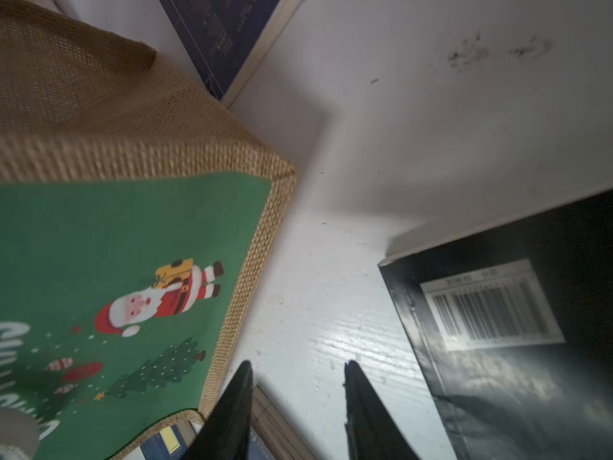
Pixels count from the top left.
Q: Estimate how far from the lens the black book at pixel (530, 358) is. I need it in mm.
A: Around 99 mm.
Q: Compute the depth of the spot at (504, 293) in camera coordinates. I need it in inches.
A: Roughly 3.9 in from the viewpoint.
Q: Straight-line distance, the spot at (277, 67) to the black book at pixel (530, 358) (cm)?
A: My estimate is 17.6 cm.
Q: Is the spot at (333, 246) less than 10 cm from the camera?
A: No.
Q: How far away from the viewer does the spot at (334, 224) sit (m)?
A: I'd say 0.148 m.
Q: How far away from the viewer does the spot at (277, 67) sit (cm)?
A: The camera is 15.2 cm from the spot at (277, 67).
